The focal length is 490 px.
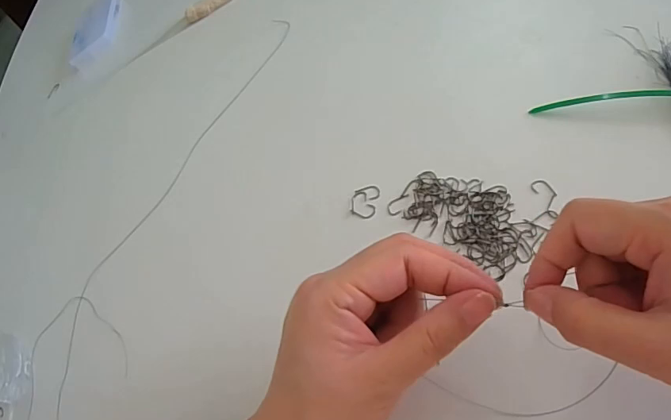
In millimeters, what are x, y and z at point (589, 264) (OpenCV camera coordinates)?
(102, 20, 177)

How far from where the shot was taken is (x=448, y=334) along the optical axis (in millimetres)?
189

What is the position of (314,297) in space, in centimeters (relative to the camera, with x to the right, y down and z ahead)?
(-0.9, 3.5, 19.7)

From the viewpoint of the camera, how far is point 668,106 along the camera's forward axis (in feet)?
0.866

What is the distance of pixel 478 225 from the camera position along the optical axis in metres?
0.275

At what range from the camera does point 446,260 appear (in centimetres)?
20.0

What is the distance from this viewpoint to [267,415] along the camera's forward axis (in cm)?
20.0

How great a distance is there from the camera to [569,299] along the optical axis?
0.541ft

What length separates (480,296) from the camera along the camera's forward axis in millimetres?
188

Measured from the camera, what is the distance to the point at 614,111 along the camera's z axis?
27.8 cm

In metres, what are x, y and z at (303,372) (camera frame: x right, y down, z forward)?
(-0.014, 0.065, 0.190)

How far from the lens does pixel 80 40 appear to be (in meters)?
0.546
